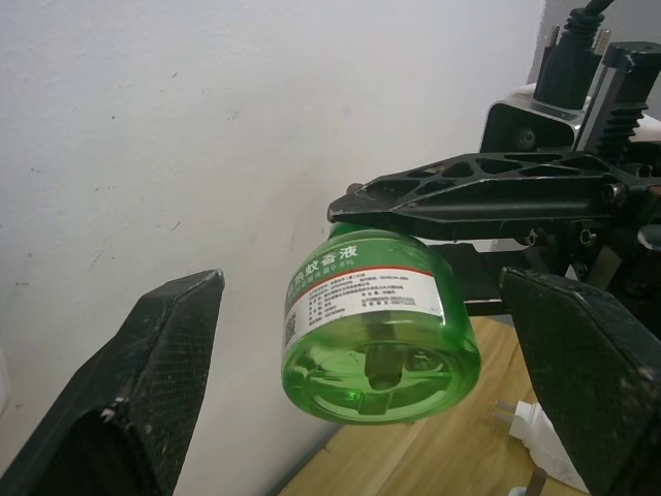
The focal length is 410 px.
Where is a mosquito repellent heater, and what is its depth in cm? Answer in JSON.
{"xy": [536, 437], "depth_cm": 29.9}
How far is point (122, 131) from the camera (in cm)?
14.9
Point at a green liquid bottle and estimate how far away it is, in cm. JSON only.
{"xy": [376, 323], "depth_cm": 8.5}
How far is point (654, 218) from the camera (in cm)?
10.1
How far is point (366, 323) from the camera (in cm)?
8.5
